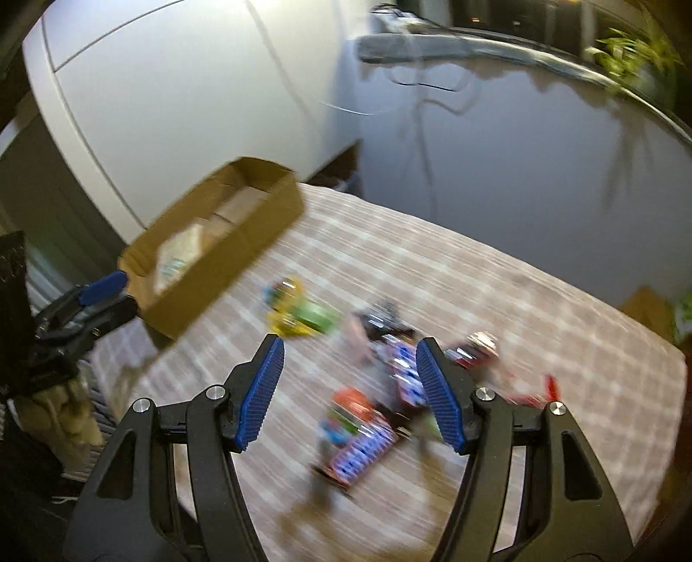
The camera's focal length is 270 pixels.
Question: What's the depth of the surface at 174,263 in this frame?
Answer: 28.1 cm

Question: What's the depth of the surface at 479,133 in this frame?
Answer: 49.4 cm

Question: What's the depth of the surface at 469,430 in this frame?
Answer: 6.0 cm

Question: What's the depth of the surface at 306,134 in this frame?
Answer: 56.3 cm

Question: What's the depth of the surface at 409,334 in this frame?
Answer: 21.5 cm

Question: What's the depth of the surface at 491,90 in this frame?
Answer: 39.7 cm

